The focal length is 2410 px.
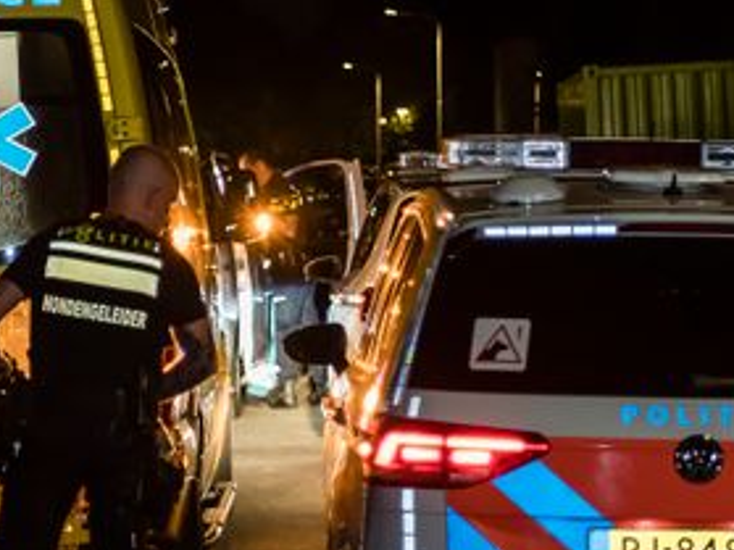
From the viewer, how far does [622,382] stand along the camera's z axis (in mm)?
6117

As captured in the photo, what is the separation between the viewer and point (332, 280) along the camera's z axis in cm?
1348

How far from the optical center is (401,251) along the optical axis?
24.8 ft

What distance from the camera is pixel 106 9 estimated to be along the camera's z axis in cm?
824

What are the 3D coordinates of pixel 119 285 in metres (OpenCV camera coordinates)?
(-0.69, 0.03, 6.77)

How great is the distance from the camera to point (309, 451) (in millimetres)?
15460

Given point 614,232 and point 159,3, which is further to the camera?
point 159,3

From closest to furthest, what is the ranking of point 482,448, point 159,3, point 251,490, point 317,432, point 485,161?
point 482,448, point 485,161, point 159,3, point 251,490, point 317,432

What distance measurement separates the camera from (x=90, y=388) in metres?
6.73

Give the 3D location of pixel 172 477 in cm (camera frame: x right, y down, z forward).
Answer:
(-58, 60, 713)

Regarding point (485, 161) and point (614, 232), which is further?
point (485, 161)

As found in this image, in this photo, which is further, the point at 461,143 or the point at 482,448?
the point at 461,143

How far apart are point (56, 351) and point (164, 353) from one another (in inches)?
38.6

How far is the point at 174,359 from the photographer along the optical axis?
7.45 metres

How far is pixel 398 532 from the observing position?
6.06 m

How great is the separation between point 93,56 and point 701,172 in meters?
2.12

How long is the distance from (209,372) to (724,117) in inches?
721

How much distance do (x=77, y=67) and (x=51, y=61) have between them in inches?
7.3

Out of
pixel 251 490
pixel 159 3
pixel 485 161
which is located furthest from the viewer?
pixel 251 490

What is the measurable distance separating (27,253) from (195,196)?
305 centimetres

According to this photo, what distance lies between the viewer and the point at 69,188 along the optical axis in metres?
8.28

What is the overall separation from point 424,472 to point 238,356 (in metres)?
6.89

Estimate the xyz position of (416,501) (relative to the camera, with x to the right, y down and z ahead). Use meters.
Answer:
(0.13, 0.57, 6.04)
